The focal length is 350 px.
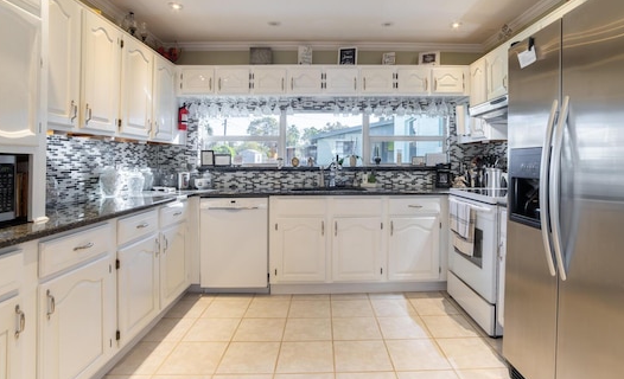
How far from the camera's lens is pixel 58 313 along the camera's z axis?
5.16 ft

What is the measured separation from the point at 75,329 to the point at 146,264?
71cm

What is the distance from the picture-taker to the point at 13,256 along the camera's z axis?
134 centimetres

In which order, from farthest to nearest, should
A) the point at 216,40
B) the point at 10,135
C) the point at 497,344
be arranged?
1. the point at 216,40
2. the point at 497,344
3. the point at 10,135

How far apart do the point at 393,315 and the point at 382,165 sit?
1.67m

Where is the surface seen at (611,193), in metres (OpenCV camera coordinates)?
(1.05, 0.01, 1.19)

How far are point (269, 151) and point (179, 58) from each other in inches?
53.1

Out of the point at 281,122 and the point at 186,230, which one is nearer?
the point at 186,230

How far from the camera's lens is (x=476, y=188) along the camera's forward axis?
321 cm

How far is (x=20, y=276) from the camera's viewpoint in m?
1.38

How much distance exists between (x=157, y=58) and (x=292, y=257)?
6.97 ft

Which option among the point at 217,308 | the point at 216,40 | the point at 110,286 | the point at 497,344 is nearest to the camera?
the point at 110,286

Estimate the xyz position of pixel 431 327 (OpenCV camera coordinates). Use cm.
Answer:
(89, 103, 257)

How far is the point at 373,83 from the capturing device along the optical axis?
135 inches

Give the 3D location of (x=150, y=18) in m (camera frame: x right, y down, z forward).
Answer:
(-1.44, -1.53, 3.15)

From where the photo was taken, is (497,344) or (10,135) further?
(497,344)

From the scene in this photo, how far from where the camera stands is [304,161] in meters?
3.88

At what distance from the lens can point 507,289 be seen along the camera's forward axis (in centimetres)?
188

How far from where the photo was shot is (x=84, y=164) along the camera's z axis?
265cm

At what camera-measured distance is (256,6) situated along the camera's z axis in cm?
289

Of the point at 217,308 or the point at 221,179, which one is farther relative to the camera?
the point at 221,179

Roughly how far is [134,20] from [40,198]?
6.40ft

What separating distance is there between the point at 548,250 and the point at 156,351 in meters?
2.32
